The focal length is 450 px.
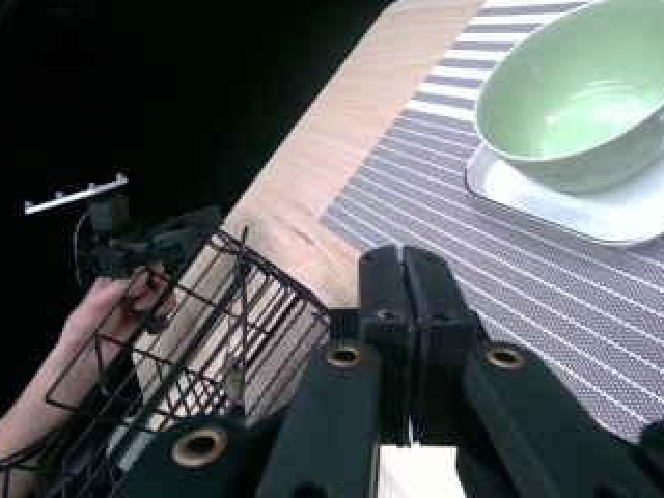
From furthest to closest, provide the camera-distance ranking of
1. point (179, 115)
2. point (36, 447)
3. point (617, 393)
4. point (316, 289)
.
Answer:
point (179, 115)
point (36, 447)
point (316, 289)
point (617, 393)

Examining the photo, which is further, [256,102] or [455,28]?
[256,102]

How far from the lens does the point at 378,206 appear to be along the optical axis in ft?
1.38

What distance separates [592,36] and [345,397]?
0.32m

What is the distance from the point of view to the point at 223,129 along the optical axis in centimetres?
116.1

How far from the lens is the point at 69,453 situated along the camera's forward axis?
48.9 cm

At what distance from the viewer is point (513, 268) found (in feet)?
0.97

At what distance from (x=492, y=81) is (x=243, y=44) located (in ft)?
3.14

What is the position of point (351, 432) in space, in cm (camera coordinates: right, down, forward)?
(0.2, 2.3, 5.6)

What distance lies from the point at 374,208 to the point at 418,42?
0.772 ft

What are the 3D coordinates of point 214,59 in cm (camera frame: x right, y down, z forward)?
(-27.9, -45.5, 108.9)

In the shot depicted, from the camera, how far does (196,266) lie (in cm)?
60.6

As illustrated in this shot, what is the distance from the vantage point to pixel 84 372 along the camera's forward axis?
46.4 cm

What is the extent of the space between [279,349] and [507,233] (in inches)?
8.79

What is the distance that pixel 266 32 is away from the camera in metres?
1.13

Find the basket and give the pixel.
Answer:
(183,333)

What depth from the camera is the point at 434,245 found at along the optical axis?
35.1 centimetres

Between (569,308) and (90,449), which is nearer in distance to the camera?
(569,308)
